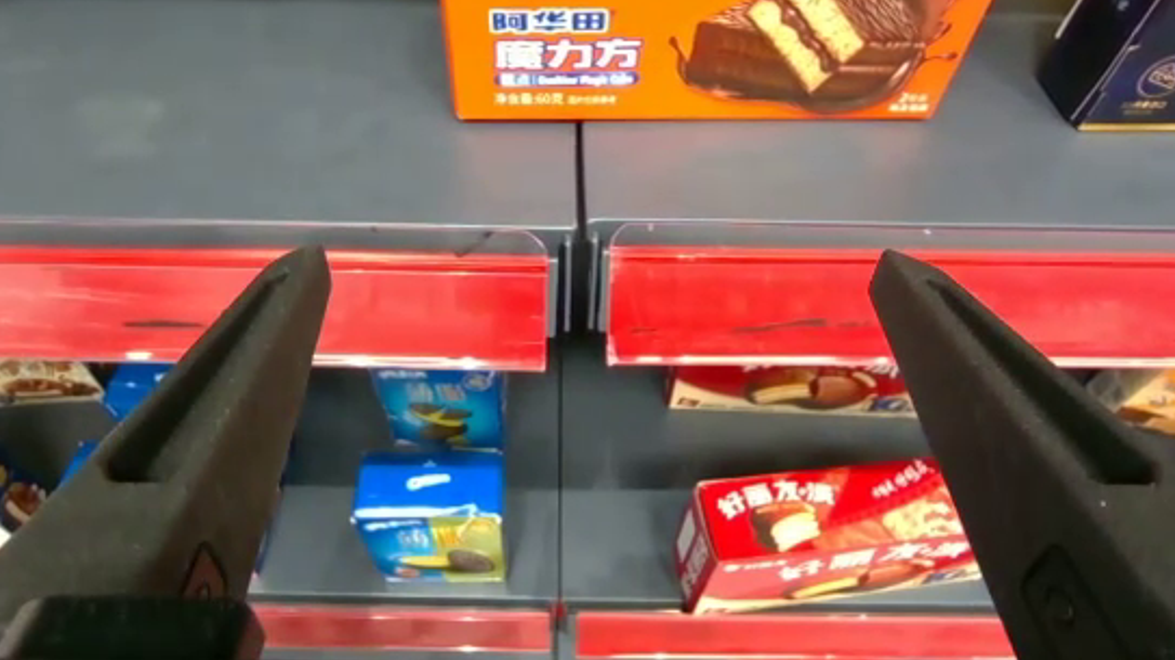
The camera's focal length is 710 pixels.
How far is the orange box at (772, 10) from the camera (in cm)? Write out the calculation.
Actual span: about 17.9 cm
Edges: (444, 10), (983, 10)
Apparent span = 983 - 444 = 539 px
Distance from the camera = focal length * actual span / apparent span = 710 * 17.9 / 539 = 23.6 cm
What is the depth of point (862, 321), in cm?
24.2
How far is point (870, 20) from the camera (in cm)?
23.7
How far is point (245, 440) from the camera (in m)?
0.087
